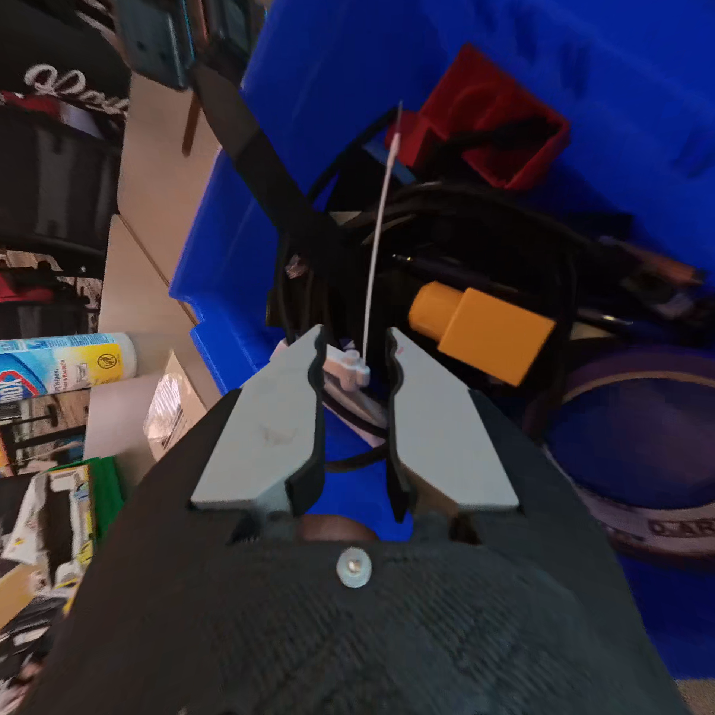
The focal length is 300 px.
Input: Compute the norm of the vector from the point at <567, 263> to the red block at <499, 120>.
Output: 2.9 inches.
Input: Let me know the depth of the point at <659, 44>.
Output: 2.9 inches.
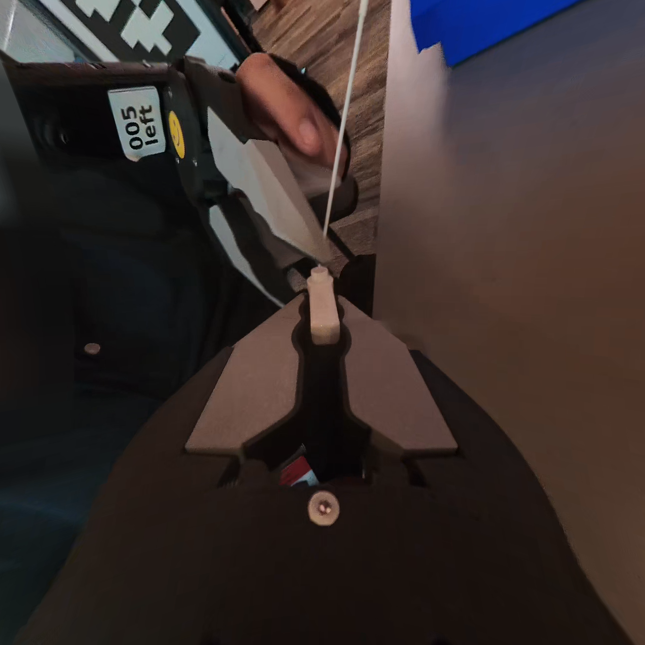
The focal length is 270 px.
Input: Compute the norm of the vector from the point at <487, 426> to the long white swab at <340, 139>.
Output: 5.1 inches.
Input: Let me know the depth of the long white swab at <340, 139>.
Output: 5.0 inches.
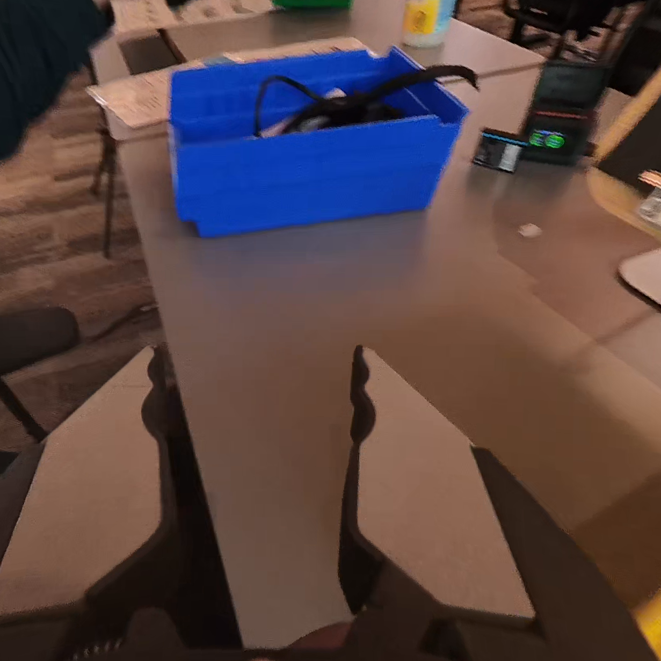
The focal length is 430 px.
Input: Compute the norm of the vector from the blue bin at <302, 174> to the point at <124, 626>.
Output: 17.6 inches.
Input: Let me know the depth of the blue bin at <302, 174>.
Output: 18.1 inches.
